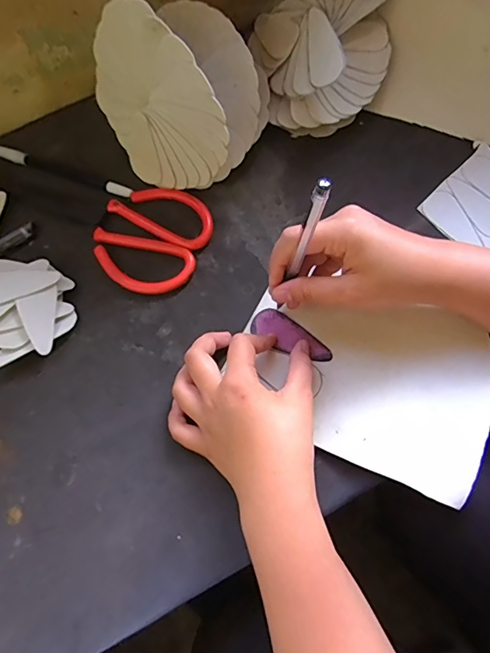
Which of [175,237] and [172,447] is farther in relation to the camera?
[175,237]

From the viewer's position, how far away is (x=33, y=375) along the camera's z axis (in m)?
0.373

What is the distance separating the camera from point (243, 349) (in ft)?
1.040

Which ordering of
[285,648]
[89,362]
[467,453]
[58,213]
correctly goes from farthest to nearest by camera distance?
[58,213] > [89,362] > [467,453] > [285,648]

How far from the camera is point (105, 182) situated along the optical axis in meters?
0.428

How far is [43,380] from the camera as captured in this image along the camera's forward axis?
1.215 ft

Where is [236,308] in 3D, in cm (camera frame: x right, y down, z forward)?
(-0.5, -1.5, 37.6)

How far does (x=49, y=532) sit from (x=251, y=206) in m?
0.302

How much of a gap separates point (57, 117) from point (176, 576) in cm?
43.8

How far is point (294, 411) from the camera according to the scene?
11.56 inches

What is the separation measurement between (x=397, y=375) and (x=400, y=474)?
0.245 feet

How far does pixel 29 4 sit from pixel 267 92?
0.201 meters

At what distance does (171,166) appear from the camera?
15.58 inches

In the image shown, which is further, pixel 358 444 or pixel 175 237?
pixel 175 237

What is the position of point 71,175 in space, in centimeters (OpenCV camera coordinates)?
(-16.0, -14.0, 43.7)

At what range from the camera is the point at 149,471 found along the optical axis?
332mm

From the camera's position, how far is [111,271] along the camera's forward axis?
39.6 cm

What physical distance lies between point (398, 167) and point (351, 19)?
13.9 cm

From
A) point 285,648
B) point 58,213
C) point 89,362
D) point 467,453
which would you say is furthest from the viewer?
point 58,213

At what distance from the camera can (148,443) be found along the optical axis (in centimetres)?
33.8

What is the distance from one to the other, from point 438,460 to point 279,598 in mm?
143

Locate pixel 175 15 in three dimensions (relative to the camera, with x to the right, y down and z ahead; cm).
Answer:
(-5.5, -25.6, 37.9)
